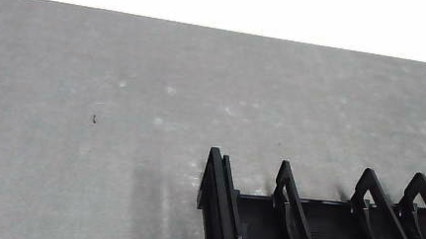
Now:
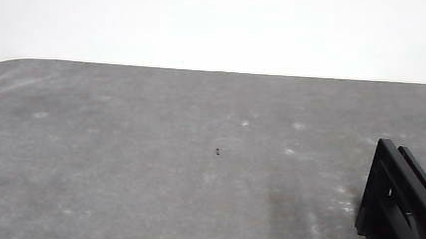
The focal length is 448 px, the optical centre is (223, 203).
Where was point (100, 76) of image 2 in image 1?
out of view
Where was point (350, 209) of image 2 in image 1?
[196, 184]
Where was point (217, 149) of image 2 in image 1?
[94, 116]
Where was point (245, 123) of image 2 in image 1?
[123, 84]
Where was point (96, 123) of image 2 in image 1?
out of view
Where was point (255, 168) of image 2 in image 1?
[126, 139]
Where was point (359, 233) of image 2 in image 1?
[197, 207]
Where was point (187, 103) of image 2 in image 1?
[69, 54]
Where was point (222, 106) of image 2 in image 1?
[103, 60]
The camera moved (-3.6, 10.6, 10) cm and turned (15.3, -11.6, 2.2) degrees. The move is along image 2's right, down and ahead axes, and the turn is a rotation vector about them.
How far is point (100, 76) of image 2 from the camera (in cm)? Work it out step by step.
Same point in image 1: out of view, so can't triangulate
Depth by eye ~ 65.1 cm
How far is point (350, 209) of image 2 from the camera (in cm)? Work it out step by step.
Same point in image 1: (196, 184)
Lens distortion: small
Corrected for the turn = (196, 184) rotated by (-15.3, 11.6, -2.2) degrees = (290, 305)
Parallax in y = 305 - 209 = 96 px
Pixels from centre = 305 - 203 = 102 px
Depth = (focal length * move down - pixels from centre * move ahead) / parallax = (448 * 10.6 - 102 * 10) / 96 = (4748.8 - 1020) / 96 = 3728.8 / 96 = 38.8 cm
